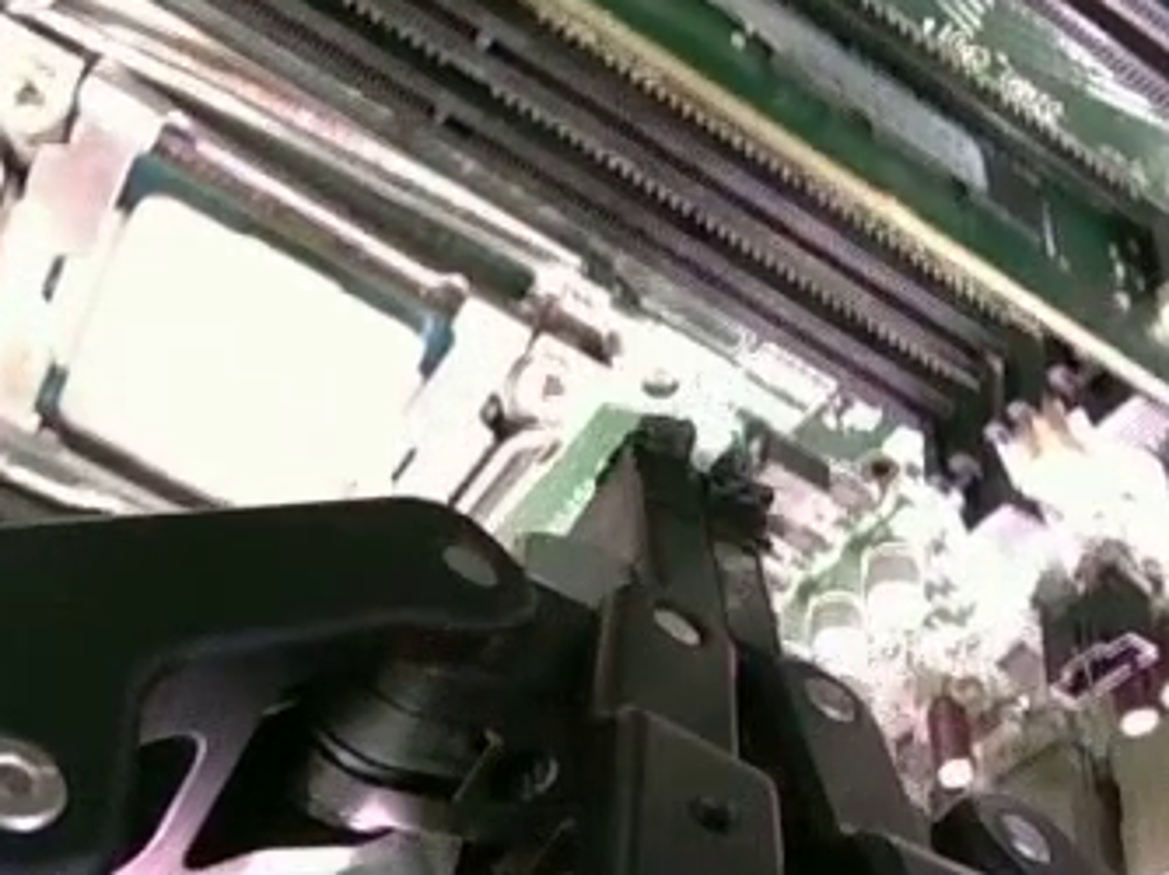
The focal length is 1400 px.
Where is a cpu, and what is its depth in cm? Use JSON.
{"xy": [229, 351], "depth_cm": 17.6}
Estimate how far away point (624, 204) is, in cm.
16.0
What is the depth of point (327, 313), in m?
0.170
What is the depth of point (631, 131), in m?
0.152
